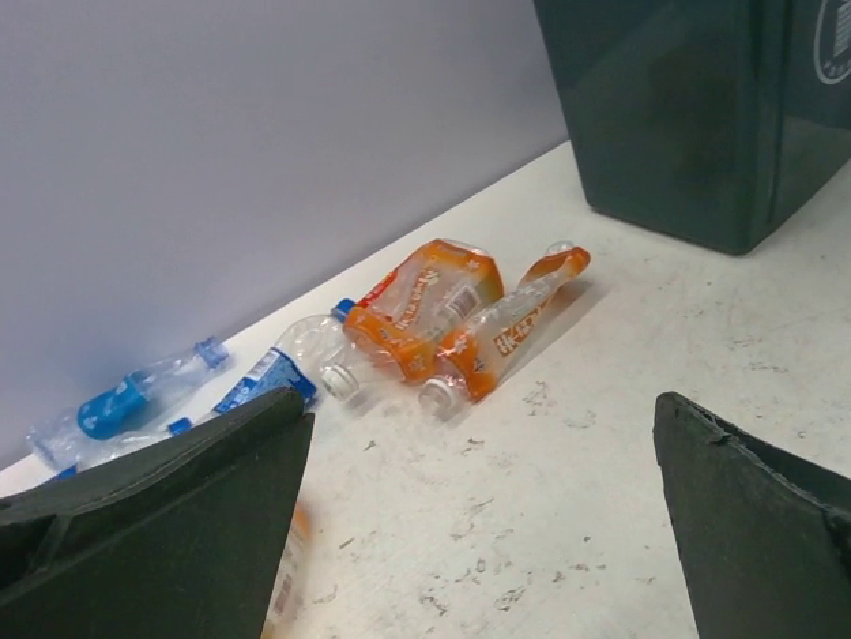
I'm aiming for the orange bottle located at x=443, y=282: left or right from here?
left
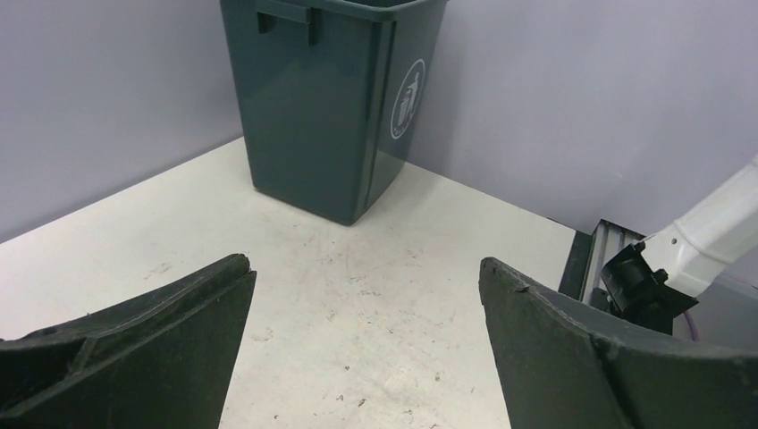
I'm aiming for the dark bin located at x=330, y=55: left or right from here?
left
